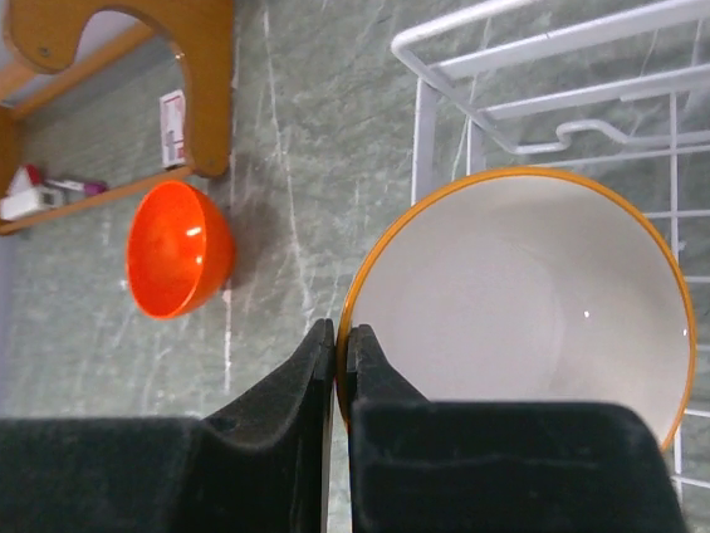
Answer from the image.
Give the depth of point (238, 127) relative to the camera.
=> Estimated at 446 millimeters.
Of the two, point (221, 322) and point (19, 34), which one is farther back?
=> Point (221, 322) is further.
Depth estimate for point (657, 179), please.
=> The depth is 243 millimeters.
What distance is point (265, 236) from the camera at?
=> About 411 millimeters from the camera.
